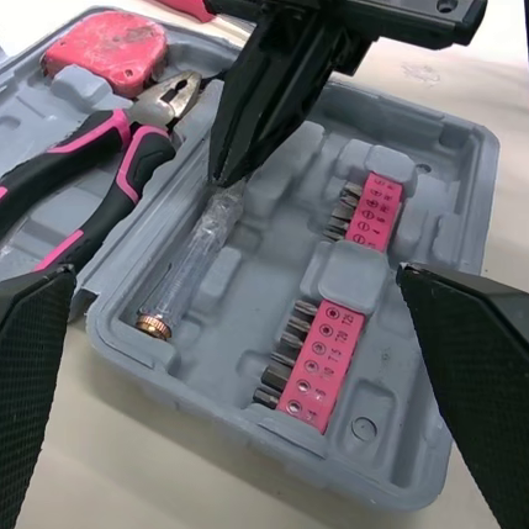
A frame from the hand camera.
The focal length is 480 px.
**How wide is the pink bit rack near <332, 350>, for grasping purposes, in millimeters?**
16 mm

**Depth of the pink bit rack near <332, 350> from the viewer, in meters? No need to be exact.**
0.16 m

